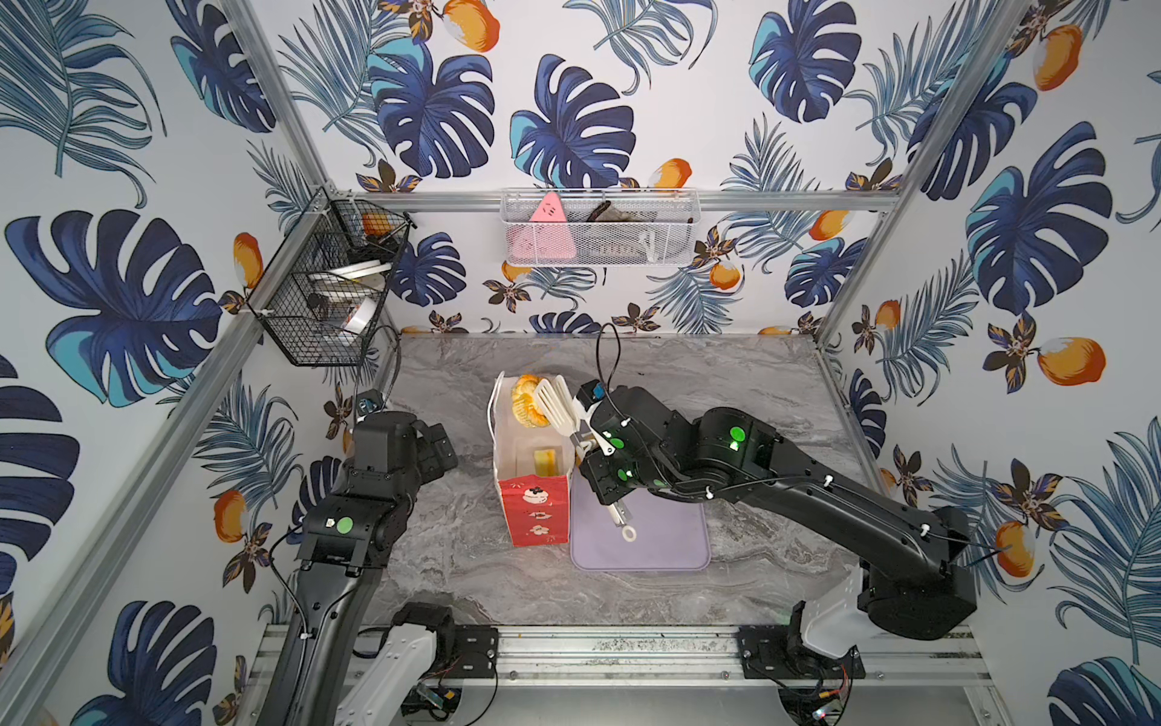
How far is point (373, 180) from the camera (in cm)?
92.9
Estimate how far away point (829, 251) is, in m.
1.069
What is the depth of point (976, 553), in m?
0.771
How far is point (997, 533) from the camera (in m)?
0.734
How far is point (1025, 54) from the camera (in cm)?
70.1
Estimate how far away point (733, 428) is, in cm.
43.0
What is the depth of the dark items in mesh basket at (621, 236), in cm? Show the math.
Endpoints: (621, 210), (621, 261)
True span ≈ 11.1 cm
Apparent span = 261 − 210 = 51 px
Focal length ≈ 450 px
Distance from the camera = focal length × true span ÷ apparent span = 450 × 11.1 ÷ 51 = 97.9 cm
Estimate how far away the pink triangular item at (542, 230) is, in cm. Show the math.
Endpoints: (542, 199), (542, 261)
True span ≈ 11.9 cm
Apparent span = 261 − 199 = 62 px
Distance from the camera = focal length × true span ÷ apparent span = 450 × 11.9 ÷ 62 = 86.4 cm
